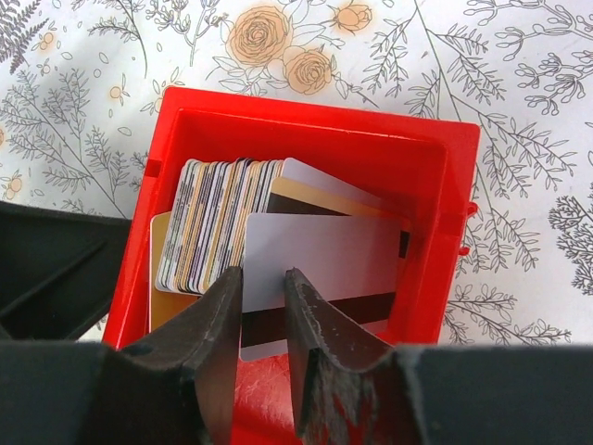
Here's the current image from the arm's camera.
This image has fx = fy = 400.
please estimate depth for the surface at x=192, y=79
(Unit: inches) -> 9.7
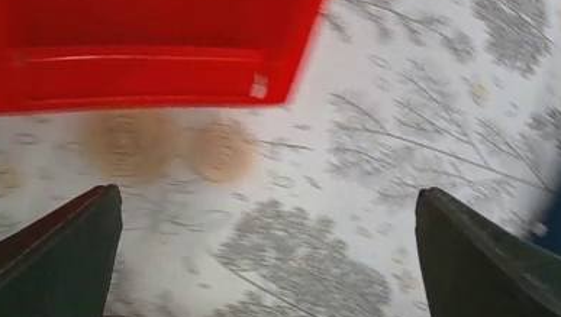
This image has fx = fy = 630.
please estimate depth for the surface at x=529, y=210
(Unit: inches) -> 13.8
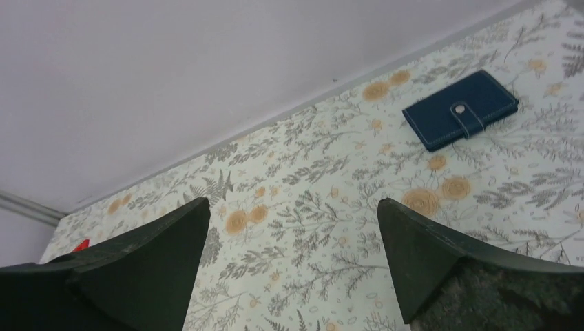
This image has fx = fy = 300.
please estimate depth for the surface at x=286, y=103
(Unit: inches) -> 21.4
